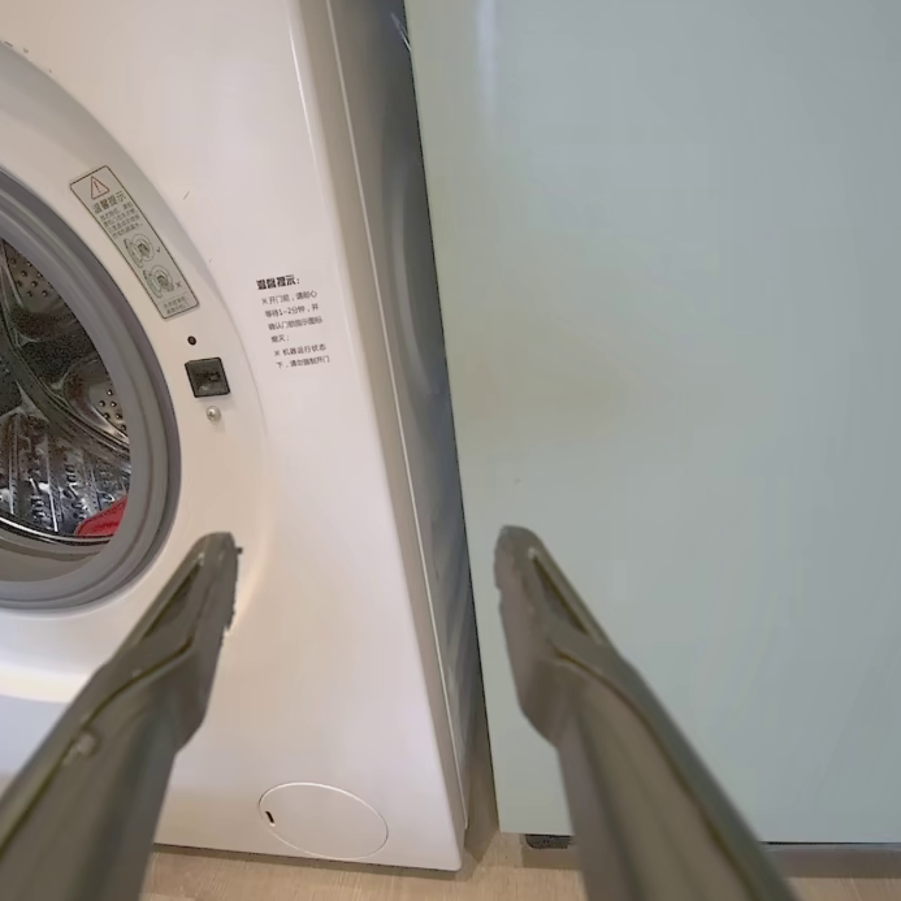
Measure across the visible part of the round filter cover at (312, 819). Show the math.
Actual size ≈ 10.6 cm
Opposite edges: (263, 815), (386, 827)
Size in the image = √((386 - 263)² + (827 - 815)²) = 124 px
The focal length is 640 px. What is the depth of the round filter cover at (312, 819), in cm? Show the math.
Depth = focal length × actual size / size in the image = 640 × 10.6 / 124 = 54.7 cm
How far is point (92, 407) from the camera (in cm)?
76.8
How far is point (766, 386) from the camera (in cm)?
30.5
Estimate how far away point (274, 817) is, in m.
0.539
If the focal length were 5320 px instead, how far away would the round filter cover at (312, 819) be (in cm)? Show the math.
Depth = focal length × actual size / size in the image = 5320 × 10.6 / 124 = 454.8 cm
